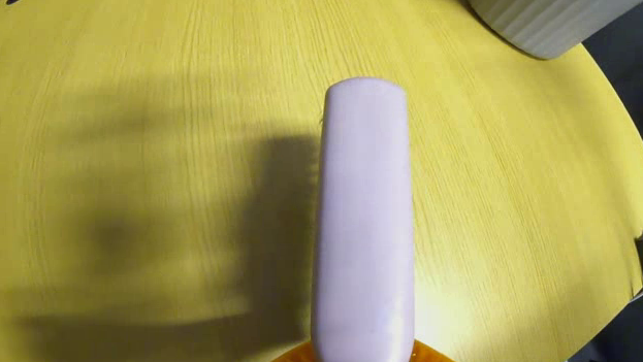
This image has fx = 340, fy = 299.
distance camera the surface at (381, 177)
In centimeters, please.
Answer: 11.2 centimeters.
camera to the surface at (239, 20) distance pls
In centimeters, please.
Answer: 22.3 centimeters.
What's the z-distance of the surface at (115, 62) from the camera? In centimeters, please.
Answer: 18.8 centimeters.
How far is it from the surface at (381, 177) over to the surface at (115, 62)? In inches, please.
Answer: 8.2 inches.
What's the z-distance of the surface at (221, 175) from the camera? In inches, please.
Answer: 7.1 inches.
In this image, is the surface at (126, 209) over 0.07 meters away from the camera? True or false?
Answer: True.
